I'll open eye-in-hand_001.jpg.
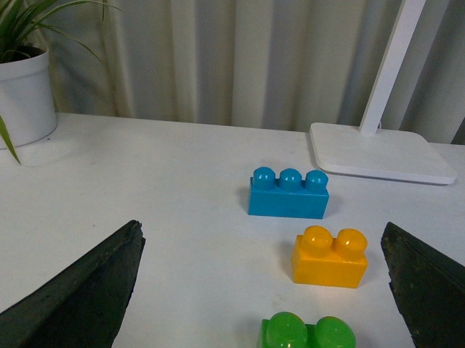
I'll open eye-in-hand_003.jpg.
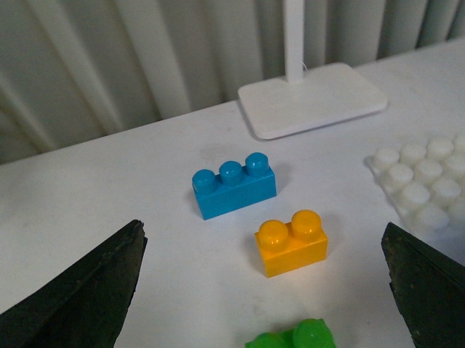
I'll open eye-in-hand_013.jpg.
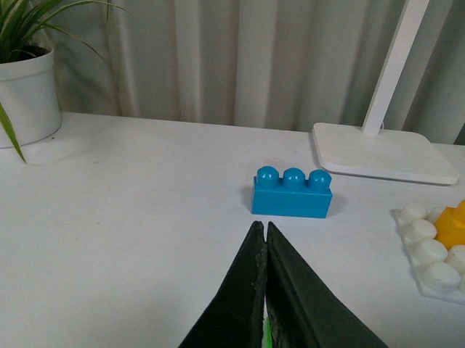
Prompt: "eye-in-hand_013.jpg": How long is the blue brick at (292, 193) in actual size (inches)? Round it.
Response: 4 inches.

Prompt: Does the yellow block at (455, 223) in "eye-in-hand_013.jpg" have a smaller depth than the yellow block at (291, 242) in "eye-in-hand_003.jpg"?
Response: Nope.

